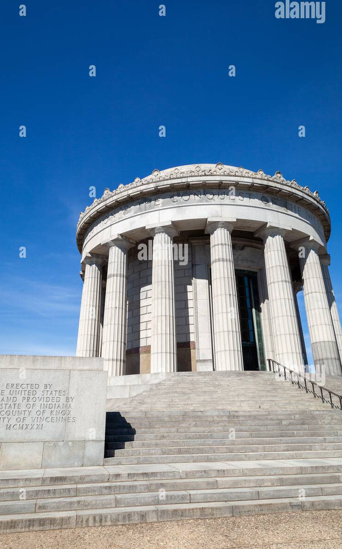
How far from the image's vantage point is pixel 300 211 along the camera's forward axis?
89.7 feet

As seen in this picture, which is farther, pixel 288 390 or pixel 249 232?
pixel 249 232

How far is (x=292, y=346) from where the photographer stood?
74.9 feet

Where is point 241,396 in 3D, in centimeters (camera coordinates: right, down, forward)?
(327, 563, 1644)

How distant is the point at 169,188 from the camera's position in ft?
82.7

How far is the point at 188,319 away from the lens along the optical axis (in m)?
26.4

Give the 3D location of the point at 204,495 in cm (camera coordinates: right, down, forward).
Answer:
(64, 425, 681)

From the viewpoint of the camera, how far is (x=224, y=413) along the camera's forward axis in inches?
532

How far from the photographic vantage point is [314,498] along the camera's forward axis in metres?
7.17

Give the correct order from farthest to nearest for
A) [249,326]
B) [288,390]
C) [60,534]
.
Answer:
[249,326] → [288,390] → [60,534]

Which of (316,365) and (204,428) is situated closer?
(204,428)

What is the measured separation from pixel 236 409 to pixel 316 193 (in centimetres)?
2101

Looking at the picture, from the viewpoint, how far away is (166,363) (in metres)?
21.9

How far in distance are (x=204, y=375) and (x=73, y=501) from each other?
1384cm

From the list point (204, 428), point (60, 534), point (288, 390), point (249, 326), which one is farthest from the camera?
point (249, 326)

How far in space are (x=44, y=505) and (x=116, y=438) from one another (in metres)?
4.71

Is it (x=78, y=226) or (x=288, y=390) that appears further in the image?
(x=78, y=226)

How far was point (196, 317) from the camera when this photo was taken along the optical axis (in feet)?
86.3

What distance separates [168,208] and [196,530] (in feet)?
70.4

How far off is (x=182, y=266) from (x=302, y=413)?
51.1 feet

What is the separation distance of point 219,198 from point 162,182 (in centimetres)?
424

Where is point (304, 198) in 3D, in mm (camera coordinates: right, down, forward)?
(10140, -5795, 27053)

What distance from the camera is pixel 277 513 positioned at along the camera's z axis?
21.4 ft
